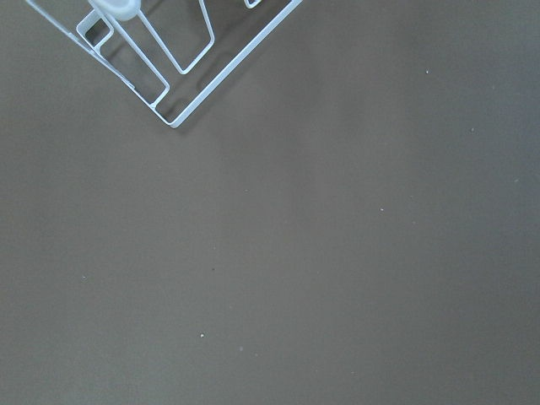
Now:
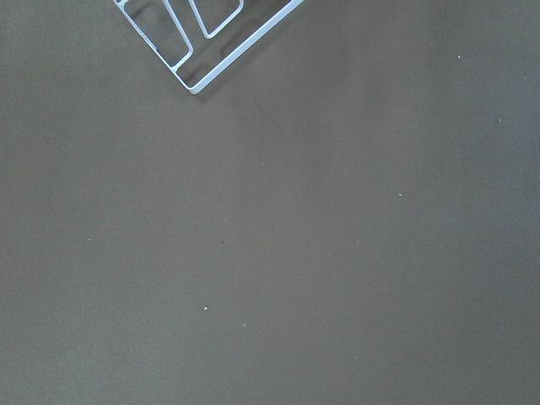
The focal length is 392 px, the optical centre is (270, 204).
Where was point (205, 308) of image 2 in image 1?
[201, 335]
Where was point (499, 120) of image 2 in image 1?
[472, 129]
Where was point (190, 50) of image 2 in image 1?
[166, 86]
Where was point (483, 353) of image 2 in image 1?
[475, 359]
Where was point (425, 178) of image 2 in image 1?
[405, 192]
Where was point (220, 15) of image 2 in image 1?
[193, 51]
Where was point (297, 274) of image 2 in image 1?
[288, 295]
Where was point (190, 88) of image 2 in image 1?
[170, 122]
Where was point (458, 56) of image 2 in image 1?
[427, 71]
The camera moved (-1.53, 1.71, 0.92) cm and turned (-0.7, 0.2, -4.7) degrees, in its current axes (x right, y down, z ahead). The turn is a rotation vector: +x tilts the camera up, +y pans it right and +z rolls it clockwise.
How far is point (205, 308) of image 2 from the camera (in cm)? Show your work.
Same point in image 1: (201, 335)
Lens distortion: small
Without the rotation = (201, 335) rotated by (0.7, -0.2, 4.7) degrees = (190, 324)
Parallax in y = 324 − 308 = 16 px
Pixels from centre = 324 − 204 = 120 px
Depth = (focal length × move down − pixels from centre × move ahead) ÷ parallax = (392 × 1.71 − 120 × 0.92) ÷ 16 = (670.32 − 110.4) ÷ 16 = 559.92 ÷ 16 = 35.0 cm
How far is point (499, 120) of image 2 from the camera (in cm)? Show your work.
Same point in image 1: (472, 129)
Lens distortion: small
Without the rotation = (472, 129) rotated by (0.7, -0.2, 4.7) degrees = (476, 141)
Parallax in x = 476 − 499 = -23 px
Pixels from centre = 476 − 270 = 206 px
Depth = (focal length × move right − pixels from centre × move ahead) ÷ parallax = (392 × (-1.53) − 206 × 0.92) ÷ (-23) = (-599.76 − 189.52) ÷ (-23) = -789.28 ÷ (-23) = 34.3 cm
